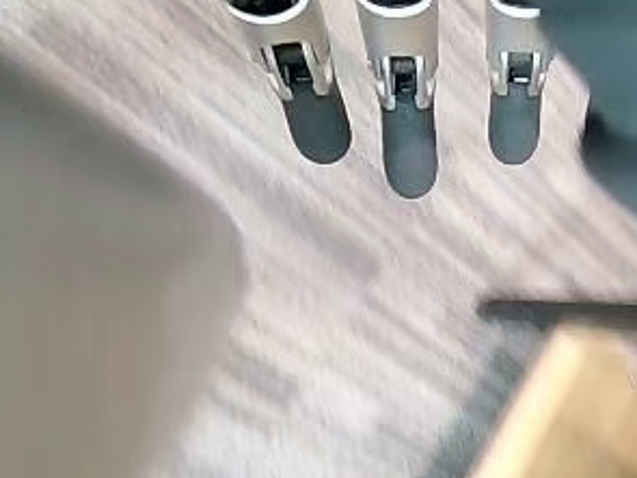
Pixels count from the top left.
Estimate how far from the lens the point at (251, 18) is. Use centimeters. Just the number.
13.6

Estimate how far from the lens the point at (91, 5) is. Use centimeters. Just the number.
48.9

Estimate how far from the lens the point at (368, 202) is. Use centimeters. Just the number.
55.3

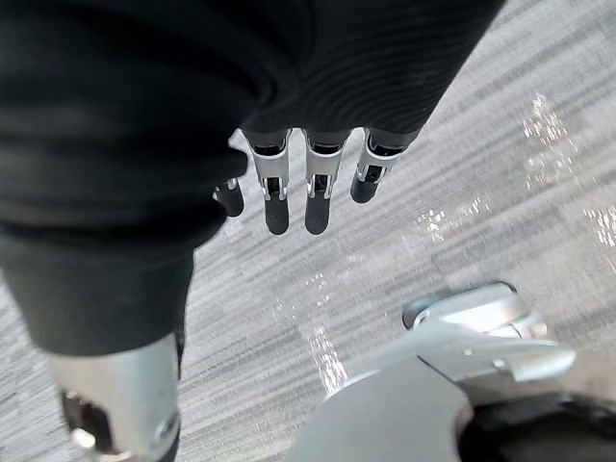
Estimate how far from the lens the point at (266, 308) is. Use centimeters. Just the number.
63.5

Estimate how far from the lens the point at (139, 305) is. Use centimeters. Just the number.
4.8

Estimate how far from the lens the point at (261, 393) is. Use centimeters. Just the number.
62.9

